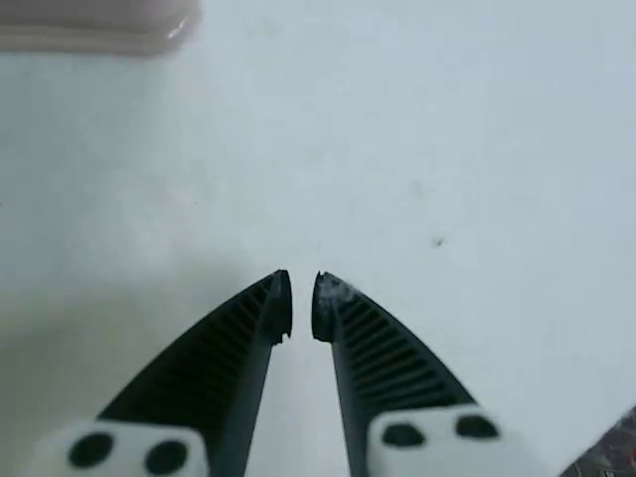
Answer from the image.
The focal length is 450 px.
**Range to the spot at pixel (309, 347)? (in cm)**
approximately 18.5 cm

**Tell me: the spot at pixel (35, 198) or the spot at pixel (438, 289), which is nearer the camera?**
the spot at pixel (35, 198)

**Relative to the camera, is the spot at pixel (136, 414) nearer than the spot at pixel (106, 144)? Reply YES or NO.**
YES

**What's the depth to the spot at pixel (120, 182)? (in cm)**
approximately 16.1 cm

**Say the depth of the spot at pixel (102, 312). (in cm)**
approximately 15.8 cm

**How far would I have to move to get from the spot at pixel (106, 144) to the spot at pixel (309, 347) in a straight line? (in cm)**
approximately 10.9 cm

